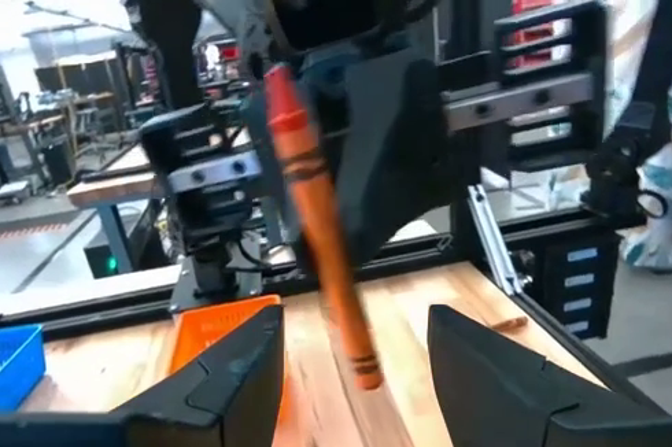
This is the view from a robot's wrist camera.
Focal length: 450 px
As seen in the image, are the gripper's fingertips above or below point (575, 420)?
In the image, the gripper's fingertips are above point (575, 420).
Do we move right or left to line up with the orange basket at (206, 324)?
Easy: left.
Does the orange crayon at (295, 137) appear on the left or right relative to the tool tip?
Left, as far as I can tell.
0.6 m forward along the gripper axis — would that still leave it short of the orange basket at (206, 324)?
no
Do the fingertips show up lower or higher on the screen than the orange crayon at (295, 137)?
In the frame, the fingertips appear lower than the orange crayon at (295, 137).
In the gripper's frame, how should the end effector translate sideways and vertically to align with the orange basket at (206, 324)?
Move 0.141 m to the left and 0.195 m down.
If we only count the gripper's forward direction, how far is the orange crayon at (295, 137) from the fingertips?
0.010 m more.
